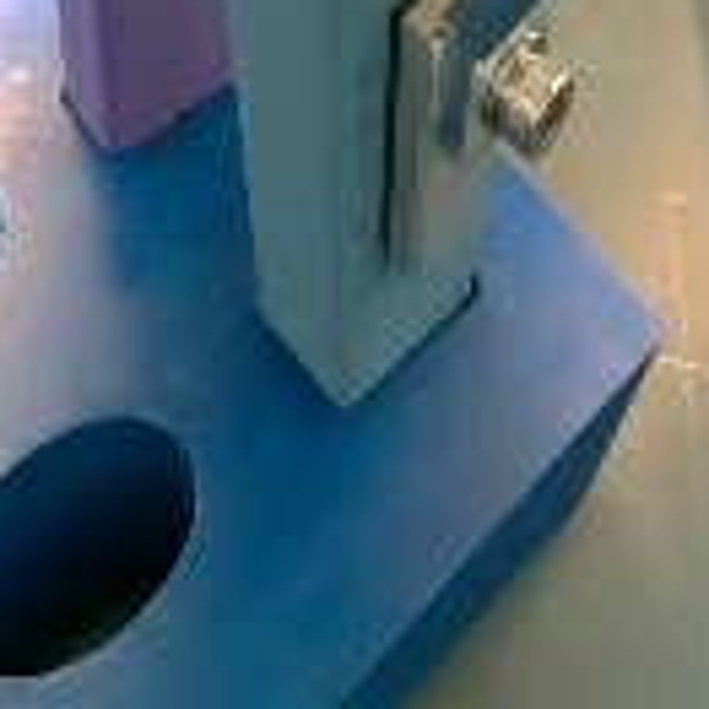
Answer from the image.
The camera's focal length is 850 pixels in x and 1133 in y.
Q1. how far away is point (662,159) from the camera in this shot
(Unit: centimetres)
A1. around 29.4 cm

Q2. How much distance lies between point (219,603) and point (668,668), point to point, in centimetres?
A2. around 11.5 cm

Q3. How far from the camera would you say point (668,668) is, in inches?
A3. around 8.1 in

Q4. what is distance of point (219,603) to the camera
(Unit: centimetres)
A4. around 15.2 cm

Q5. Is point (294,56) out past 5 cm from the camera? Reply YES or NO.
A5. YES

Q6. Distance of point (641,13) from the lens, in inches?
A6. around 13.1 in

